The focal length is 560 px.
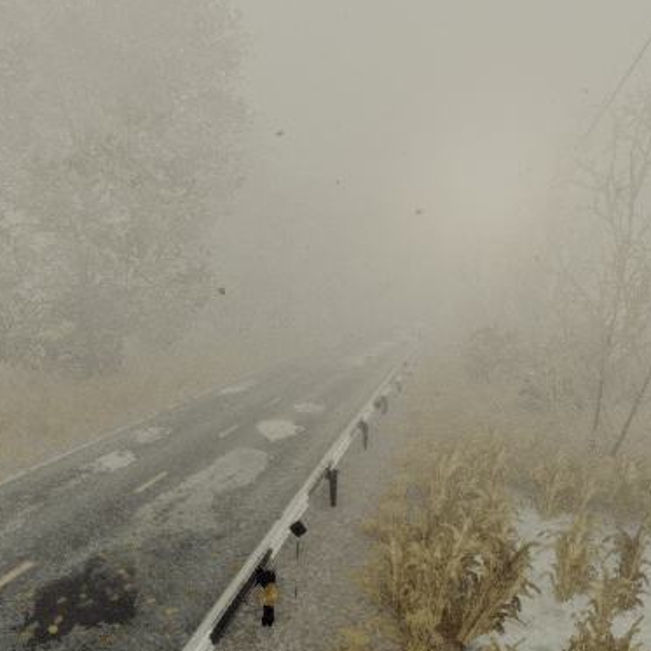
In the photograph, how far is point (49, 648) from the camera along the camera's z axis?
704 cm

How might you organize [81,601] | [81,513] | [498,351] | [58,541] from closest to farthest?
[81,601], [58,541], [81,513], [498,351]

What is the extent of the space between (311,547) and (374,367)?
23.0 m

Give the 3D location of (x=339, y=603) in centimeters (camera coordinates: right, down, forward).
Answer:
(23, 479, 921)

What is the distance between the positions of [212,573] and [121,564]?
1.65 meters

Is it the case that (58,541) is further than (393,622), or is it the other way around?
(58,541)

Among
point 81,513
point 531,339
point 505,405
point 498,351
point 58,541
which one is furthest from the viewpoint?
point 531,339

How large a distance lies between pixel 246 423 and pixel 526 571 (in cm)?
1064

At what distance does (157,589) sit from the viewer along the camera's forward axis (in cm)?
878

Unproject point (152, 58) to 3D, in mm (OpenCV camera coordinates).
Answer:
(-6826, -10263, 22376)

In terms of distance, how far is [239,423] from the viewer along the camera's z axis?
19.4 meters

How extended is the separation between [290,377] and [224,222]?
939 inches

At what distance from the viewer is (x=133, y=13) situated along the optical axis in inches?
915

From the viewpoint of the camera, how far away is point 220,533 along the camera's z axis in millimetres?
10997

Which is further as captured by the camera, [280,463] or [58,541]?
[280,463]

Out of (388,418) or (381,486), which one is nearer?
(381,486)

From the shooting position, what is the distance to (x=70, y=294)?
983 inches

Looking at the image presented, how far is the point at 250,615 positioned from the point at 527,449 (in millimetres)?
11048

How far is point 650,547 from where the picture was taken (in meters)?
12.9

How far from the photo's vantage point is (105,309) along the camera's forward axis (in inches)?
1117
